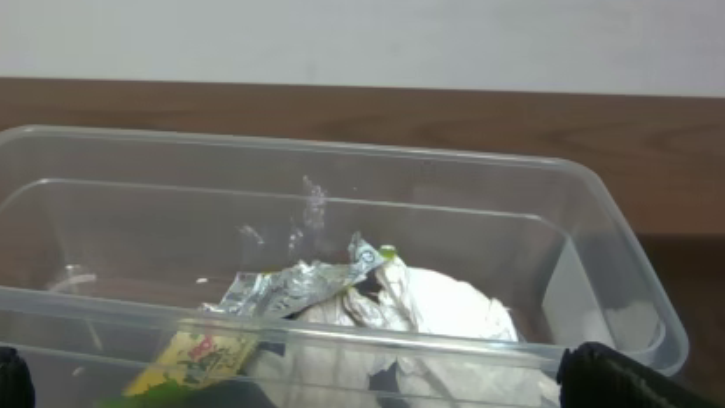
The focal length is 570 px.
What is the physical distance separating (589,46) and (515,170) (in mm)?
364

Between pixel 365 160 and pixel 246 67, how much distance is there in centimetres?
35.5

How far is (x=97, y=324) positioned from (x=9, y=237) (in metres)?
0.133

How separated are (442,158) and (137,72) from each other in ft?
1.473

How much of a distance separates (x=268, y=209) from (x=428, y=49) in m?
0.342

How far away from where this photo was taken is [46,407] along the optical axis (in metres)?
0.250

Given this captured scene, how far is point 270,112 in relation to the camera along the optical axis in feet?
1.839

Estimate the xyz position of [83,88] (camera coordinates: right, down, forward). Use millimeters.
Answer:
(-312, -129, 596)

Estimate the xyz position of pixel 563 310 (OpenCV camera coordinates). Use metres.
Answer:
(0.098, 0.052, 0.298)

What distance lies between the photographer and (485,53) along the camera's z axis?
60.3 centimetres

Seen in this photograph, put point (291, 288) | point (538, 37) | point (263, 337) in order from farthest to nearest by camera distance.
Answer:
point (538, 37) → point (291, 288) → point (263, 337)

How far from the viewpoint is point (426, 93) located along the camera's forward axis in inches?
24.06

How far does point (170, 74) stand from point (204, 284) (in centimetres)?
35.1

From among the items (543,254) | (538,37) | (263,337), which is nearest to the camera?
(263,337)

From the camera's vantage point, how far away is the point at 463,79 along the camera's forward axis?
24.39 inches

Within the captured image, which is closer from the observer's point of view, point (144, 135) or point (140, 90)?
point (144, 135)

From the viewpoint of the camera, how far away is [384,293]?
0.298 meters

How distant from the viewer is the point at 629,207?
17.57 inches

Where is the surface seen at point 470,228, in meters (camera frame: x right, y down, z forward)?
(0.058, 0.013, 0.323)

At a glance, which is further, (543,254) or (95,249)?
(95,249)

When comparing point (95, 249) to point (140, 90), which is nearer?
point (95, 249)

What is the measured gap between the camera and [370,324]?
28.4 centimetres

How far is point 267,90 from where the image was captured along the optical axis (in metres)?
0.607
